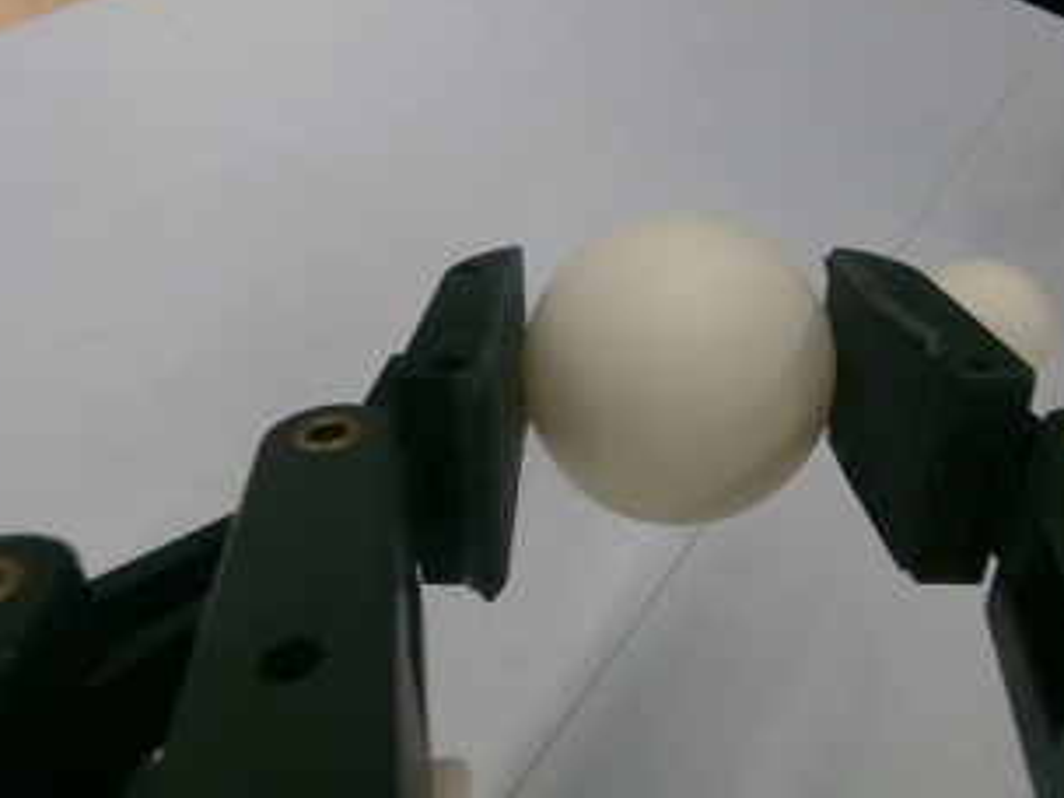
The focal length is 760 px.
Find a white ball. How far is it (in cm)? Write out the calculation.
Position in the image: (999, 295)
Opposite edges: (960, 259), (1052, 340)
Span in pixels = √((1052 - 960)² + (340 - 259)²) = 123 px
True span ≈ 3.2 cm
Depth = focal length · true span / span in pixels = 760 · 3.2 / 123 = 19.8 cm
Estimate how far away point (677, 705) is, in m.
0.168
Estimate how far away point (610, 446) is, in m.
0.100
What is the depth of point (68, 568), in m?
0.061
